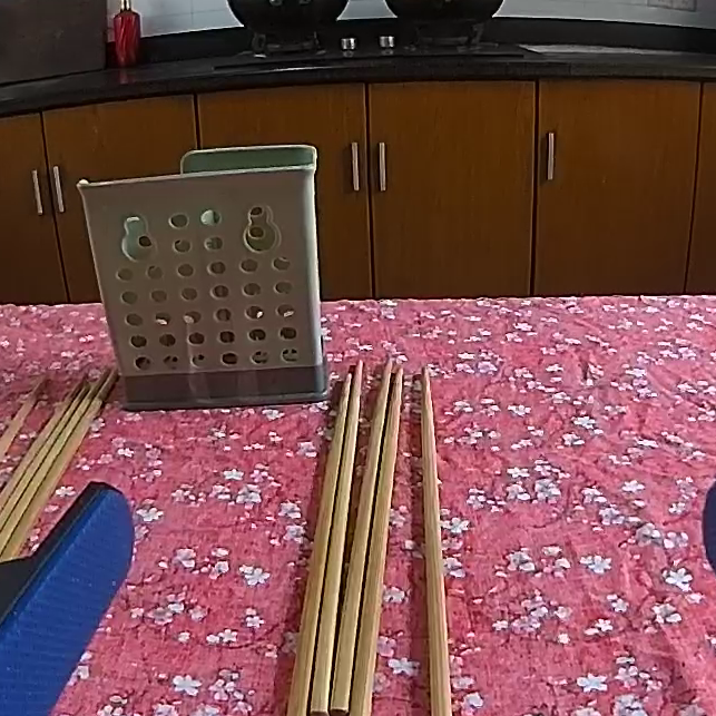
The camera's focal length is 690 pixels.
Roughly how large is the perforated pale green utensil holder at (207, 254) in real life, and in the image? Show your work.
True size ≈ 15.7 cm
Opposite edges: (197, 151), (209, 405)
Apparent size = √((209 − 197)² + (405 − 151)²) = 254 px
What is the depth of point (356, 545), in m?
0.286
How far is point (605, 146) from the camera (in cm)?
155.7
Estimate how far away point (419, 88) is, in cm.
147.3
